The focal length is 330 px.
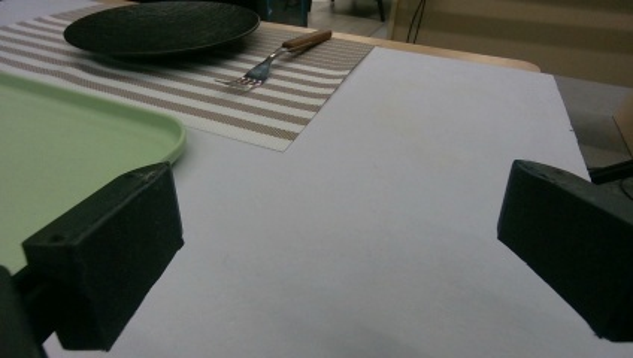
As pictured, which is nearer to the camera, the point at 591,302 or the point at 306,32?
the point at 591,302

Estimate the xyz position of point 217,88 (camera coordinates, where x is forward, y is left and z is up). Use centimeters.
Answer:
(29.3, 8.9, 8.3)

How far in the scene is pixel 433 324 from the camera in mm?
135

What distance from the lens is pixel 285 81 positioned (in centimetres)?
30.7

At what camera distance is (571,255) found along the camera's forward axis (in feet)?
0.23

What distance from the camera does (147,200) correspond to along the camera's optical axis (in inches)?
2.89

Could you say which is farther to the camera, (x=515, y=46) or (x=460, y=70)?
(x=515, y=46)

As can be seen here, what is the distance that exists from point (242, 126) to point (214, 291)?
0.450ft

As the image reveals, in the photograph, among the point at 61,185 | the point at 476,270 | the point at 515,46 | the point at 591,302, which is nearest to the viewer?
the point at 591,302

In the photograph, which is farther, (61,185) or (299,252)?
(61,185)

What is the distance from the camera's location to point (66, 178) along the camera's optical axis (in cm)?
19.1

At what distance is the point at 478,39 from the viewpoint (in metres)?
1.30

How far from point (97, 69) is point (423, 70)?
1.085 ft

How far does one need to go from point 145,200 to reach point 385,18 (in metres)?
3.52

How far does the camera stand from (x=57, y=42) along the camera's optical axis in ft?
1.25

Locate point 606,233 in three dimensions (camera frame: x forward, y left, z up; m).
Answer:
(0.063, -0.057, -0.010)

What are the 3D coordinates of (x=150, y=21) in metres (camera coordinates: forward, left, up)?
(0.413, 0.212, 0.204)

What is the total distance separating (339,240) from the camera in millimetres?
167

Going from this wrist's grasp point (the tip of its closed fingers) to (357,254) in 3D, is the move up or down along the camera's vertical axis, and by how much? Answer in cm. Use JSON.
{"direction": "down", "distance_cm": 2.9}

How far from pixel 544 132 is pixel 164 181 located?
0.28 m

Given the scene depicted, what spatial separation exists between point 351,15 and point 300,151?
134.61 inches

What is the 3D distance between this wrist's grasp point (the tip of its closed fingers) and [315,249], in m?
0.06

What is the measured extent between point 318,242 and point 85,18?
40.8 cm

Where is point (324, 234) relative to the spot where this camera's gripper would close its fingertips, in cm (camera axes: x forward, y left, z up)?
(5.7, 0.4, -2.0)

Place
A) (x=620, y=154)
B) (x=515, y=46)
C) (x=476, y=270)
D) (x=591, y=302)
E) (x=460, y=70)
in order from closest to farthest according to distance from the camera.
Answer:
(x=591, y=302), (x=476, y=270), (x=460, y=70), (x=515, y=46), (x=620, y=154)

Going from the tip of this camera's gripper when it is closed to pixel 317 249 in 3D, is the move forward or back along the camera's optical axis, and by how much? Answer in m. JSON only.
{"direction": "forward", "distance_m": 0.050}

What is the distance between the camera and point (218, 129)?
0.24 meters
